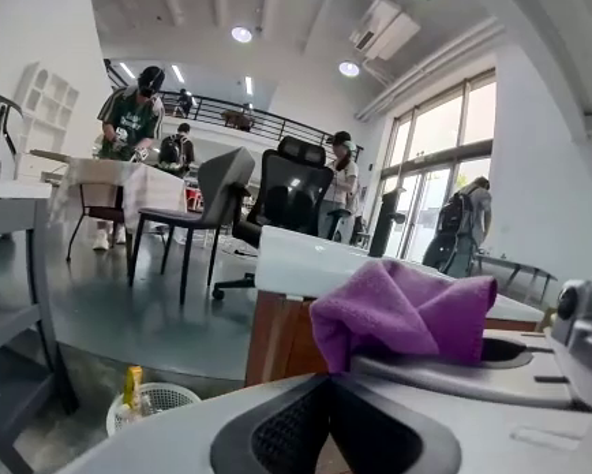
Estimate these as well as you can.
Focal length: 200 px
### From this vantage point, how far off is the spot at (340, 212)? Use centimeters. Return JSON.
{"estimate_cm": 119.1}

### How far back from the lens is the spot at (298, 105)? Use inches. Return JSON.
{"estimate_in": 222.6}

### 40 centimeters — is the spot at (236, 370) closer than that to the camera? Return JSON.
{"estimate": false}

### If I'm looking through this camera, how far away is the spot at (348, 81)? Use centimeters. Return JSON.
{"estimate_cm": 552.1}

